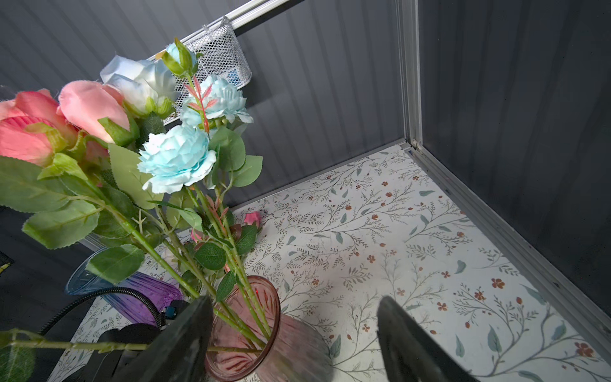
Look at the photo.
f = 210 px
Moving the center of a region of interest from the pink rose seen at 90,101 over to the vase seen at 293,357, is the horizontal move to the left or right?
Right
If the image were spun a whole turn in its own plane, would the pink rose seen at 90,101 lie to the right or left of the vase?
Left
